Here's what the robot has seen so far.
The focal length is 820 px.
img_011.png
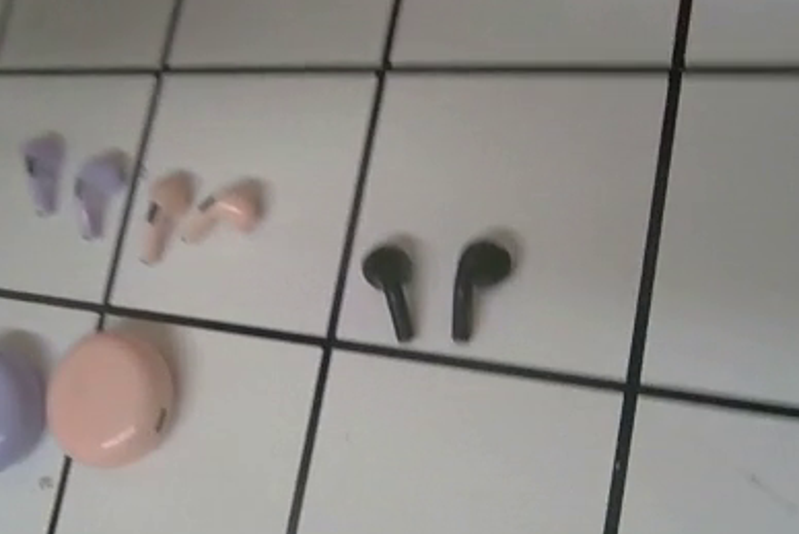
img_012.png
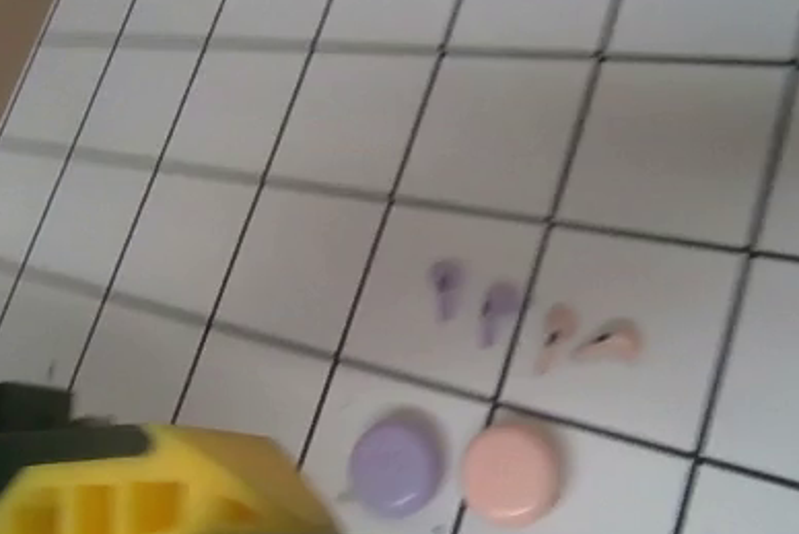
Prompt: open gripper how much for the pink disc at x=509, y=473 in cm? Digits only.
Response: 4.7

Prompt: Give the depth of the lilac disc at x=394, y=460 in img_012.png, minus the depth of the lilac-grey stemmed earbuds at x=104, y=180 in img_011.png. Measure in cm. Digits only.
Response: 8.7

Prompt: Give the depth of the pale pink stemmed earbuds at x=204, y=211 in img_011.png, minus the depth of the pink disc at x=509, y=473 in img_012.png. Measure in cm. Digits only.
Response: -8.7

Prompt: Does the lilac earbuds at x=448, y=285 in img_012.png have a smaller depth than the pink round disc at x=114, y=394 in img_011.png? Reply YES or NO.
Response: NO

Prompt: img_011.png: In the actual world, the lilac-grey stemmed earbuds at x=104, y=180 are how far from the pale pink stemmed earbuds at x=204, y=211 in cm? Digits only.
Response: 5.6

